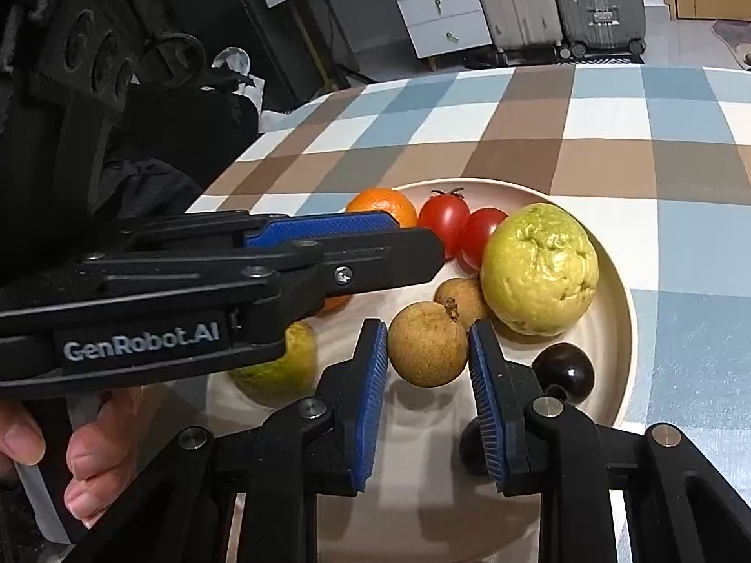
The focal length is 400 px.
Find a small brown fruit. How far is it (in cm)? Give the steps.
Position in the image: (427, 344)
Edge pixels: (427, 302), (427, 387)
Size in the image = 387 - 302 = 85 px
Physical size: about 2.8 cm
Depth = focal length * physical size / size in the image = 400 * 2.8 / 85 = 13.2 cm
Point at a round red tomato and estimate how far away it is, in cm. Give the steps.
Position in the image: (484, 219)
Edge pixels: (464, 260), (492, 208)
Size in the image = sqrt((492 - 464)^2 + (260 - 208)^2) = 59 px
Physical size: about 3.0 cm
Depth = focal length * physical size / size in the image = 400 * 3.0 / 59 = 20.3 cm
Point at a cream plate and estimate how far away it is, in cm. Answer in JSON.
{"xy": [424, 516], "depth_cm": 12.4}
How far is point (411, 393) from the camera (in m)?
0.172
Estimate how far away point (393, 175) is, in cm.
32.2
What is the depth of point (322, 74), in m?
2.169
